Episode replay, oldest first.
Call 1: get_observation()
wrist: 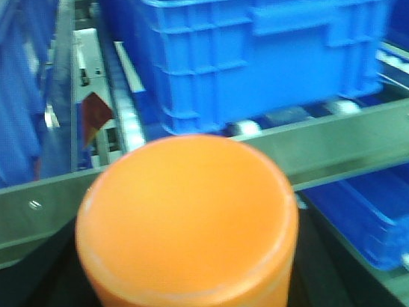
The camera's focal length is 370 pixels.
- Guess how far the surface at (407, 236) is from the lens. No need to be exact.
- 86 centimeters
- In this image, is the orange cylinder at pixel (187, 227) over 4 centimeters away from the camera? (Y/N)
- Y
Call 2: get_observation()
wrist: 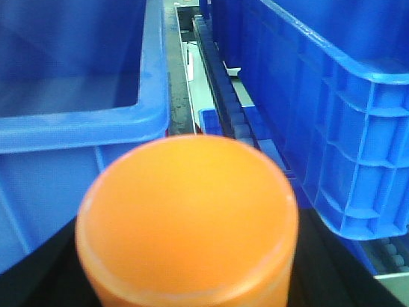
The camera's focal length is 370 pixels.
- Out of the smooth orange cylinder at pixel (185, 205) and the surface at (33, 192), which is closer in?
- The smooth orange cylinder at pixel (185, 205)
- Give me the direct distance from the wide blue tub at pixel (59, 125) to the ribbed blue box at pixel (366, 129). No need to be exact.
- 21 centimeters
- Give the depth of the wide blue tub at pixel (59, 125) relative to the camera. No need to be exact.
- 19 centimeters
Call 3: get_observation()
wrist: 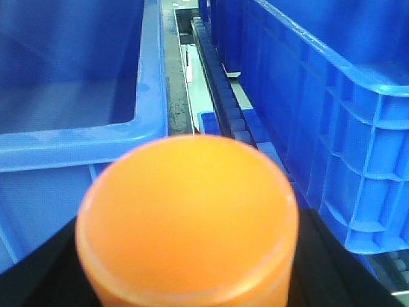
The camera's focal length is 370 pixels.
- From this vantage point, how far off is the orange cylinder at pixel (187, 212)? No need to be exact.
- 8 centimeters
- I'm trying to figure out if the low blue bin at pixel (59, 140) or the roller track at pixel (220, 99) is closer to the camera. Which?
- The low blue bin
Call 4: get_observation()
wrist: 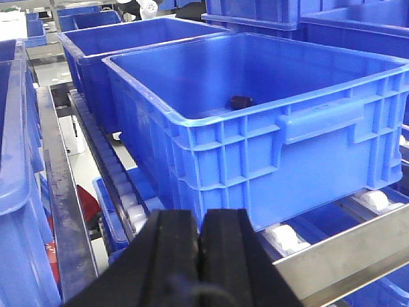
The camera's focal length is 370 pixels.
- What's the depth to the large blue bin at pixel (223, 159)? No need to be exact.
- 37 centimeters
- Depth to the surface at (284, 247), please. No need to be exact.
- 44 centimeters
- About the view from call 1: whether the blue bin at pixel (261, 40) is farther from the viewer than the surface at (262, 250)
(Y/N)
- Y
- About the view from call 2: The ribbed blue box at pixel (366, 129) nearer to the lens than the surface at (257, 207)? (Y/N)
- N
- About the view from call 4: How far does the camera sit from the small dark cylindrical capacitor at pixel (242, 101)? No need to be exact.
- 77 centimeters
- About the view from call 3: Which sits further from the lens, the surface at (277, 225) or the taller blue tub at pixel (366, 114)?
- The taller blue tub at pixel (366, 114)
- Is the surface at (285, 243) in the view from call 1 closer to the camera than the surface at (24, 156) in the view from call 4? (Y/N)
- Y
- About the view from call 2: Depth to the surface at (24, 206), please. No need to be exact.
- 23 centimeters
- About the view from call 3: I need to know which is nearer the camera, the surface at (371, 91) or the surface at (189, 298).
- The surface at (189, 298)
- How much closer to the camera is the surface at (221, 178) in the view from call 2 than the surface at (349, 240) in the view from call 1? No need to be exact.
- 89 centimeters
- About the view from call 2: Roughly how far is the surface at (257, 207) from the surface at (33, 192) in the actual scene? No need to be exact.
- 18 centimeters
